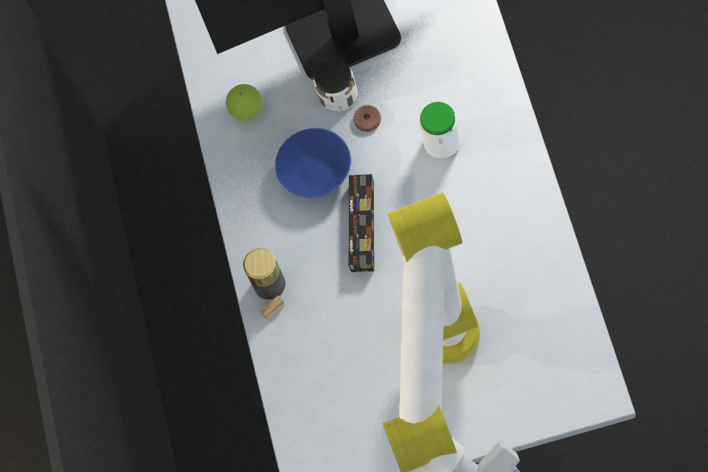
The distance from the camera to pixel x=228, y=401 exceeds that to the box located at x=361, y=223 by 88 cm.
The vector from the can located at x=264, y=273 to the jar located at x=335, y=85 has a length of 45 cm.
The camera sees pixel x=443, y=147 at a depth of 357 cm.
